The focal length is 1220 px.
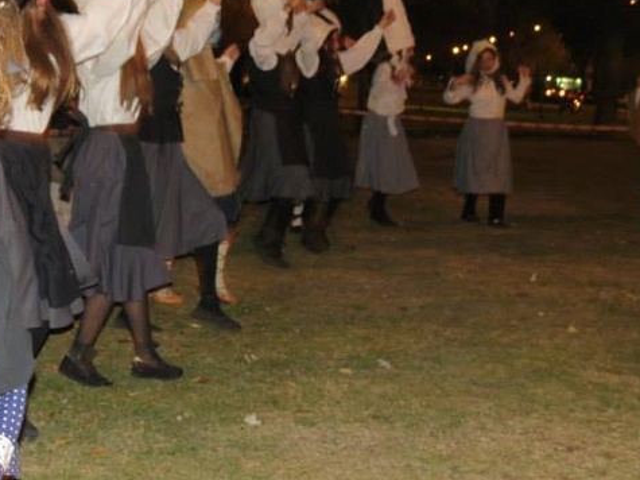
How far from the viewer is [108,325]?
24.8 ft

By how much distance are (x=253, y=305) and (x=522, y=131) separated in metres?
28.1

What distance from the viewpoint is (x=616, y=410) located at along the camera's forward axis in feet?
19.8

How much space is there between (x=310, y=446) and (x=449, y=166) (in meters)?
15.7

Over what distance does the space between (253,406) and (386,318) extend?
7.45ft

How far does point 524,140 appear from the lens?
30290 mm

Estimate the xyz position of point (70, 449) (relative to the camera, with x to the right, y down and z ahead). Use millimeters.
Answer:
(-1056, 889, 5113)

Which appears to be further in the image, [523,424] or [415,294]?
[415,294]

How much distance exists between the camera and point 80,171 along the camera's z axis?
5.79m

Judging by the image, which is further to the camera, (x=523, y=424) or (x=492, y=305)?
(x=492, y=305)

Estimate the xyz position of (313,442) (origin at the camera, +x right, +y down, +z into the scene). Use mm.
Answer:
(-31, 886, 5344)

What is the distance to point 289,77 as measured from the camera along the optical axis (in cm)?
923

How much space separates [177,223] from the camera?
21.5 feet

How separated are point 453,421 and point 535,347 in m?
1.73

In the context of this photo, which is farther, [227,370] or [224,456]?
[227,370]

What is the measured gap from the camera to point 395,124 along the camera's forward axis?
12.7m

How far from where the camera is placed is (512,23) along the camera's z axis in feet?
174

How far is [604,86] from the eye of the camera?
4132cm

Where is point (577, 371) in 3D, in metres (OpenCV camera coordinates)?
(1.40, 0.72, 6.79)

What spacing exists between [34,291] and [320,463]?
1382mm

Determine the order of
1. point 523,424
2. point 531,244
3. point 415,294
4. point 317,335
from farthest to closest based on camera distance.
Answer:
1. point 531,244
2. point 415,294
3. point 317,335
4. point 523,424

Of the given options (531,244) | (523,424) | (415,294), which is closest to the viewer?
(523,424)

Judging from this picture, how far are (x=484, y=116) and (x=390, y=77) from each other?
1139 millimetres
